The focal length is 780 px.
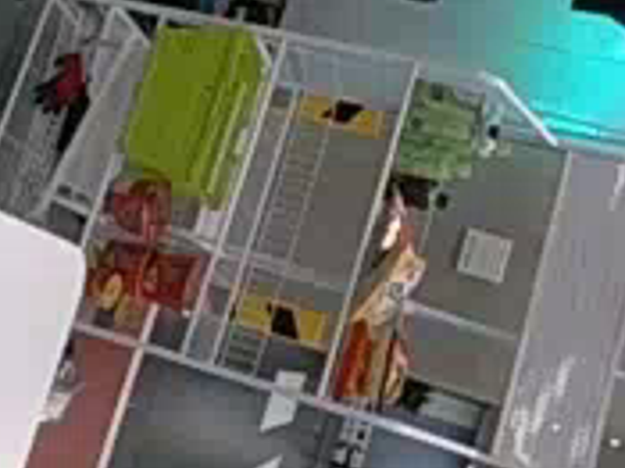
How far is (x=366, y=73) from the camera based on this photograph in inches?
85.68

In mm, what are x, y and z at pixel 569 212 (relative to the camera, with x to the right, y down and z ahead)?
(548, -45, 1757)

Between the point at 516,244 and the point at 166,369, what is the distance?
199.2 centimetres

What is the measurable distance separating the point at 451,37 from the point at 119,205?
1.230 metres

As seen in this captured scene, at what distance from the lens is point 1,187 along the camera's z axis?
174.8 centimetres

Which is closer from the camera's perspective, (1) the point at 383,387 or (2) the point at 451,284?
(1) the point at 383,387

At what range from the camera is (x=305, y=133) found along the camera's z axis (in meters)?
2.365

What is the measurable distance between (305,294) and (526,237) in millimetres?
622

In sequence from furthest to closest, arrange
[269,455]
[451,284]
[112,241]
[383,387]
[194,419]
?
[269,455] → [194,419] → [451,284] → [112,241] → [383,387]

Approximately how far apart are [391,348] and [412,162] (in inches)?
14.92

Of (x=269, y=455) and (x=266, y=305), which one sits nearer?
(x=266, y=305)

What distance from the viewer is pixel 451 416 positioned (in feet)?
35.384

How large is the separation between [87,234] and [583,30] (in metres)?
1.541

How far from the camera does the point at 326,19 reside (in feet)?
7.925

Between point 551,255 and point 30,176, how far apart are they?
3.965 ft

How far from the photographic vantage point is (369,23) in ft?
7.860

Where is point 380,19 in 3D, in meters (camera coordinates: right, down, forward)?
(0.195, -0.647, 2.393)

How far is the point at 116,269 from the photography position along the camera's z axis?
1.580m

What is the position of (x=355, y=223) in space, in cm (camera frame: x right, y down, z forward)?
(11.6, -3.0, 229.6)

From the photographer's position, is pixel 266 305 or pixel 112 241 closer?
pixel 112 241

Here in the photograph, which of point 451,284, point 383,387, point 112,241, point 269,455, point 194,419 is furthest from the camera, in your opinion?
point 269,455

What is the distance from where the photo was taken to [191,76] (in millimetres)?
1594

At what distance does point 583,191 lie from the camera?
1767 mm
